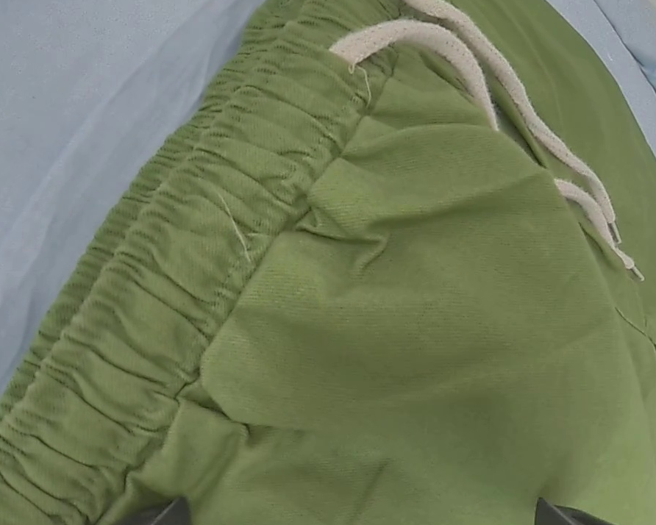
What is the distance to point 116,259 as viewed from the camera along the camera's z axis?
81 mm

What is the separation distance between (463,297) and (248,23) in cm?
11.2

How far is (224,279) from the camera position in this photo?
83mm

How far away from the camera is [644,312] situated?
0.204 meters

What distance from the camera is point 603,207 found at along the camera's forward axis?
0.187m

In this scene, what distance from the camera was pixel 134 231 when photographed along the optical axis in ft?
0.274

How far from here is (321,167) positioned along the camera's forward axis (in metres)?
0.093

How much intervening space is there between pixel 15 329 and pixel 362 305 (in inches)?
3.13

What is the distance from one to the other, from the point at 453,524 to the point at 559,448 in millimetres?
34

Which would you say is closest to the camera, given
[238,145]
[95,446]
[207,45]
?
[95,446]

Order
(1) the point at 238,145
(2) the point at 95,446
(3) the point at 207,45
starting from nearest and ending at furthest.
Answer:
(2) the point at 95,446, (1) the point at 238,145, (3) the point at 207,45

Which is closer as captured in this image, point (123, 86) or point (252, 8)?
point (123, 86)

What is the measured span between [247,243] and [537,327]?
7.3 centimetres

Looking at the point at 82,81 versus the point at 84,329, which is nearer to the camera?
the point at 84,329

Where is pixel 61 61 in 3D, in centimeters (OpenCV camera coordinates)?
(-7.5, -5.9, 9.2)

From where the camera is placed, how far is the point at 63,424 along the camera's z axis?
6.7cm

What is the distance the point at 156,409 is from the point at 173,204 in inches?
1.78

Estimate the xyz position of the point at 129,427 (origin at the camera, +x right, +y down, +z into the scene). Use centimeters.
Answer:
(-4.3, 3.4, 7.2)

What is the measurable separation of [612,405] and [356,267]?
0.082m

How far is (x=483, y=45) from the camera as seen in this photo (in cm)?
13.1

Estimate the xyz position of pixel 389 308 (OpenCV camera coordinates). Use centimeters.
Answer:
(1.3, 1.0, 8.2)

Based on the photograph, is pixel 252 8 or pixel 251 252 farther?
pixel 252 8

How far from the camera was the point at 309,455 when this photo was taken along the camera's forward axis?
0.083 meters
